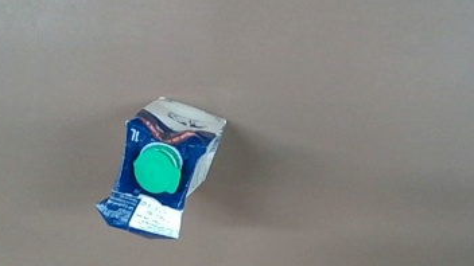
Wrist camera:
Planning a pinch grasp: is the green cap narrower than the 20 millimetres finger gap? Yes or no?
no
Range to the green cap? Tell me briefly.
I'd say 357 millimetres.
